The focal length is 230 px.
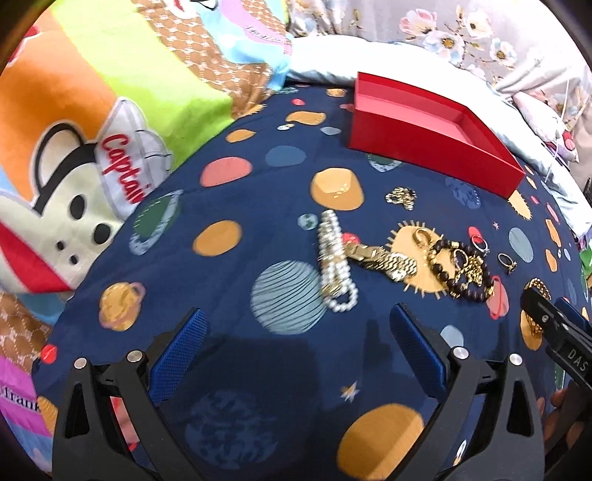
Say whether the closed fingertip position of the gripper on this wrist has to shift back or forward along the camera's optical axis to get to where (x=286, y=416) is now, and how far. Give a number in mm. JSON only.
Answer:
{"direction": "back", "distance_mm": 35}

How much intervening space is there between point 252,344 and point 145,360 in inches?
2.63

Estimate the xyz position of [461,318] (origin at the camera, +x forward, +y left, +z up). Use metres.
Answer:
(0.127, -0.120, -0.056)

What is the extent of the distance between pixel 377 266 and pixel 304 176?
10.5 centimetres

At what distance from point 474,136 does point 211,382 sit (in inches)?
19.48

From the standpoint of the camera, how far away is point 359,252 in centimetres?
14.9

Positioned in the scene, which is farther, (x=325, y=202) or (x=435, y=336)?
(x=325, y=202)

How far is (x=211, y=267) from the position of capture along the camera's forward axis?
0.144m

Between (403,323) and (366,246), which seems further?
(366,246)

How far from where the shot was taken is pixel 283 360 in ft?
0.376

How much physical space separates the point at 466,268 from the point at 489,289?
30 millimetres

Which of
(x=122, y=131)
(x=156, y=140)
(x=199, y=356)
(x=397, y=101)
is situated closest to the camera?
(x=199, y=356)

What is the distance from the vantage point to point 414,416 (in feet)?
0.298

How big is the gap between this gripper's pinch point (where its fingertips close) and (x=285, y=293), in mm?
9

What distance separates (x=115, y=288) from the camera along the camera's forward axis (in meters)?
0.123

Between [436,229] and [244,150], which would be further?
[244,150]

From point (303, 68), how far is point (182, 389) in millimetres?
507

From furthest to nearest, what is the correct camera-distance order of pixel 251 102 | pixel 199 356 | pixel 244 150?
pixel 251 102 → pixel 244 150 → pixel 199 356

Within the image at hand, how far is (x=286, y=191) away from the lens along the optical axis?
0.189 metres

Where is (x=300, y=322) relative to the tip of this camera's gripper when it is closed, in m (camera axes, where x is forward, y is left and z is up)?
(-0.002, -0.003, -0.014)

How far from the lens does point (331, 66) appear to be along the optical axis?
0.371 meters

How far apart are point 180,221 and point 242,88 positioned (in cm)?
25.1

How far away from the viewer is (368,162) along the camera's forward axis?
219 millimetres

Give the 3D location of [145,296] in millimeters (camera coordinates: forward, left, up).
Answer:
(127, 102, -38)

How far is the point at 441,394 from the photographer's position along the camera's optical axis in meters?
0.053

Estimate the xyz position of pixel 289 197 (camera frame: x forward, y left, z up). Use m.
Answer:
(0.185, 0.005, 0.036)

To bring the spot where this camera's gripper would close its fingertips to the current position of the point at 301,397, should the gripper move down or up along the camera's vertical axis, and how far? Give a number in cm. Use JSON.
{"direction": "down", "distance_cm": 5.1}
